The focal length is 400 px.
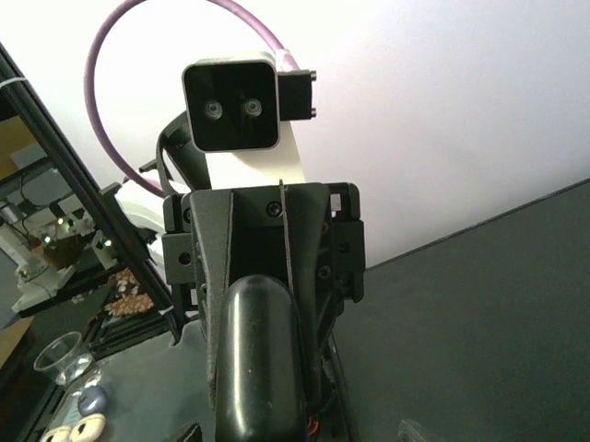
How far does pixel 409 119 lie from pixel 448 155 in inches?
3.88

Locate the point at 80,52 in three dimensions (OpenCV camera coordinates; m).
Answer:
(-0.322, -0.253, 0.592)

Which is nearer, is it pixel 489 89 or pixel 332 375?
pixel 332 375

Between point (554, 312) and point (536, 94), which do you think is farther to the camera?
point (536, 94)

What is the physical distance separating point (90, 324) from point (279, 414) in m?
1.021

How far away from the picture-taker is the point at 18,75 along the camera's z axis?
59.9cm

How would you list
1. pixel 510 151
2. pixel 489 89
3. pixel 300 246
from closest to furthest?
pixel 300 246, pixel 489 89, pixel 510 151

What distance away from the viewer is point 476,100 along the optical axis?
2.179 ft

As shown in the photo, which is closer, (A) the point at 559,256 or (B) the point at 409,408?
(B) the point at 409,408

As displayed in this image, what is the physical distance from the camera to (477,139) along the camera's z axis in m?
0.690

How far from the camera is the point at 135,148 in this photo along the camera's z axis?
0.656 m

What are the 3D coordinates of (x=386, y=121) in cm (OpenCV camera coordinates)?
(15.1, -16.5, 66.1)

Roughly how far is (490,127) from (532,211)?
158 mm

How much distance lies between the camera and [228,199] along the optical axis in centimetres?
18.3

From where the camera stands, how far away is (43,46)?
58.6 cm

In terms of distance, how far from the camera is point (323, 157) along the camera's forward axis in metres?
0.674

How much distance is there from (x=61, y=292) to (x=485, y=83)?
1237 mm

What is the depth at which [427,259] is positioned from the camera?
26.63 inches

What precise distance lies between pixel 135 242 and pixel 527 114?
71.2 centimetres

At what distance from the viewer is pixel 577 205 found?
0.635m

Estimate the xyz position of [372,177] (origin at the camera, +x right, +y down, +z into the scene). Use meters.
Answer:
(0.135, -0.076, 0.697)

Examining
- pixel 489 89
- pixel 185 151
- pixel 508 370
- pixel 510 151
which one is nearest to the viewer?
pixel 185 151

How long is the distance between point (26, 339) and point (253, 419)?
2.906 metres
